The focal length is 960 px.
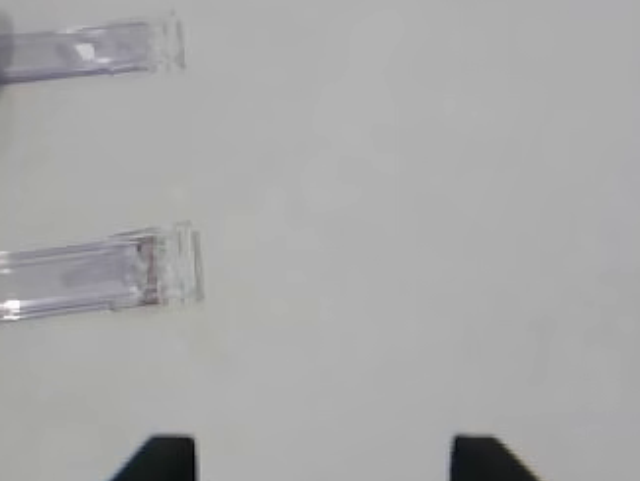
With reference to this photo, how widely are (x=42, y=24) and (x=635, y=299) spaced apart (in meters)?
0.332

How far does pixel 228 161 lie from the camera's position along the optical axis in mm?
451

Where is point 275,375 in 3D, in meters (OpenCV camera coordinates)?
(-0.018, 0.054, 0.377)

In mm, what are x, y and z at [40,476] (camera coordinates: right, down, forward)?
(-103, 87, 351)

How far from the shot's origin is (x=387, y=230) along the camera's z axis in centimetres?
42.3

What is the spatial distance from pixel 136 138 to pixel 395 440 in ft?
0.655

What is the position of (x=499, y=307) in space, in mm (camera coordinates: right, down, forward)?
(74, 28, 395)

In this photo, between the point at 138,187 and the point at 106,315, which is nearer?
the point at 106,315

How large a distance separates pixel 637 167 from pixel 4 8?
33.7 cm

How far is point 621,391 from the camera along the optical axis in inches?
14.54

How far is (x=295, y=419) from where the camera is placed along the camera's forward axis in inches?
14.33

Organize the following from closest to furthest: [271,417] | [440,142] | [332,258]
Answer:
[271,417] → [332,258] → [440,142]

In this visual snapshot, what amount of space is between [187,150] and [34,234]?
8.1 centimetres

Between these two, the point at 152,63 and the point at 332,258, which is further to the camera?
the point at 152,63

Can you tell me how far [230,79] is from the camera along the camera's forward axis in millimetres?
487

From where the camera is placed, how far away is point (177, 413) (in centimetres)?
36.7

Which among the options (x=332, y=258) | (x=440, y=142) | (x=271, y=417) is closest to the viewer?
(x=271, y=417)

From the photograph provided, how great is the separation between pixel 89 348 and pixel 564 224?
210mm

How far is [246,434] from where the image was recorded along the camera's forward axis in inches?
14.17

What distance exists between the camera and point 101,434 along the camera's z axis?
1.184 feet

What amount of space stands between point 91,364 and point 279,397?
0.077 metres

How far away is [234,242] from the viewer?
1.377 ft

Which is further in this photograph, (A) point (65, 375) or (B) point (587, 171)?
(B) point (587, 171)
